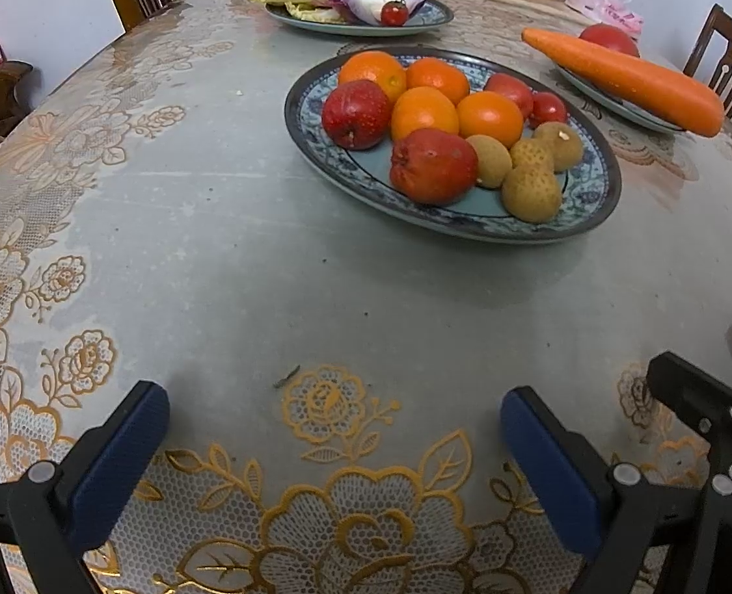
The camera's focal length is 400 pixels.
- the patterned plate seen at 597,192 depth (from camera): 0.163 meters
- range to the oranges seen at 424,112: 0.154 meters
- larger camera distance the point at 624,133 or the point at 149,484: the point at 624,133
